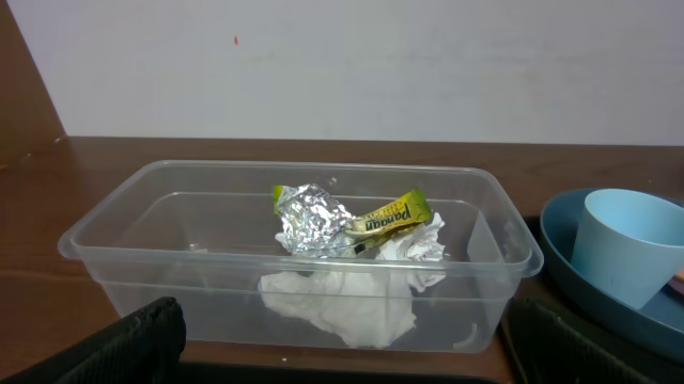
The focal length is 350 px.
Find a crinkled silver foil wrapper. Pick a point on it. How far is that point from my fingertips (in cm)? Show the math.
Where the fingertips would meet: pixel (341, 315), depth ≈ 9.5 cm
Crinkled silver foil wrapper: pixel (316, 218), depth ≈ 31.6 cm
Forward = object depth − fingertip depth = 31.6 − 9.5 = 22.1 cm
Right of the fingertips ≈ -2.4 cm
Down from the fingertips ≈ -1.1 cm
Distance = √(forward² + right² + down²) = √(22.1² + (-2.4)² + (-1.1)²) = 22.3 cm
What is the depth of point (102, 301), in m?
0.305
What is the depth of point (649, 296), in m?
0.267
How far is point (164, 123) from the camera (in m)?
0.603
